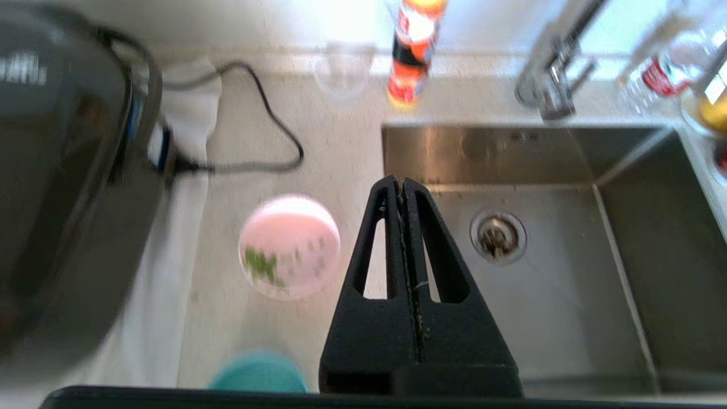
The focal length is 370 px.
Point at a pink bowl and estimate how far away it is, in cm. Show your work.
Location: (290, 247)
Opposite edges: (239, 253), (340, 242)
Size in the image = √((340 - 239)² + (253 - 242)²) = 102 px
Real size ≈ 12.3 cm
Distance = focal length · real size / size in the image = 370 · 12.3 / 102 = 44.6 cm
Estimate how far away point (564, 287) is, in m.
0.698
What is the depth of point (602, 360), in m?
0.648
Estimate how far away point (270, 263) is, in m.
0.462
